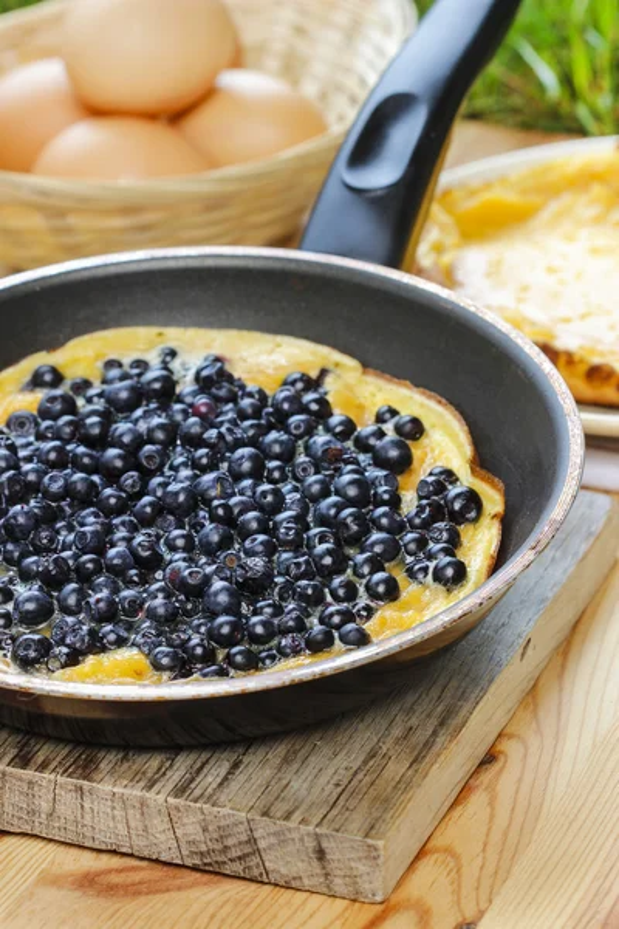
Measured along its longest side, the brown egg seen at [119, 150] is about five centimetres.
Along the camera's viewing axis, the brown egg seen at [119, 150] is sixty-one centimetres out.
